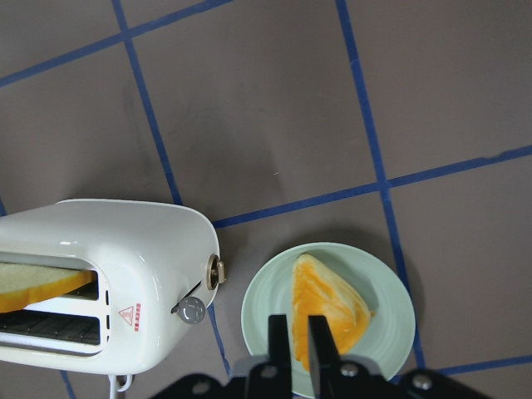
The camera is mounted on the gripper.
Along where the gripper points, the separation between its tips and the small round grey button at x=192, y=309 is one hundred sixty-six millimetres.
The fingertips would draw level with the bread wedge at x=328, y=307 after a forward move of two hundred fifty millimetres.
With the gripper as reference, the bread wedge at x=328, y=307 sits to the right.
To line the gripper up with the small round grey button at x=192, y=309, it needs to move seventy-seven millimetres left.
